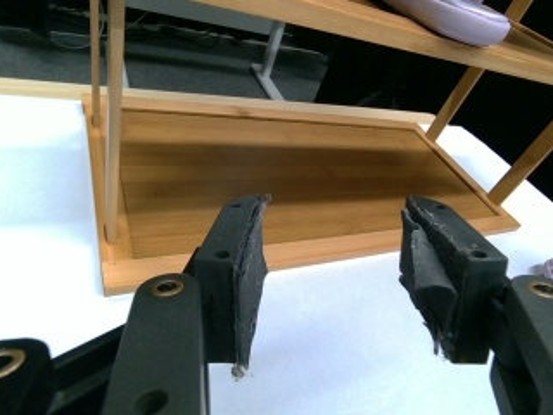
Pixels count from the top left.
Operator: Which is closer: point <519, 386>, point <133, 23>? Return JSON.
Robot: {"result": "point <519, 386>"}
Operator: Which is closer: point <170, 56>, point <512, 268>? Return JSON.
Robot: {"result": "point <512, 268>"}
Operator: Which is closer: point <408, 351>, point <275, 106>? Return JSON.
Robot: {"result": "point <408, 351>"}
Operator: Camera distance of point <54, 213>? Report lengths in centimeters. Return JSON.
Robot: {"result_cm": 27.6}
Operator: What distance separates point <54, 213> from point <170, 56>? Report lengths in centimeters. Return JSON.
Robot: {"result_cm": 196.5}
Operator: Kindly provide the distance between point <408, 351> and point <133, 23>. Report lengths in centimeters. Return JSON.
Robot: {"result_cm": 218.6}
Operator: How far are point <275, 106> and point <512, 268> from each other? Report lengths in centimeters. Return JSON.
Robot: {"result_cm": 34.5}
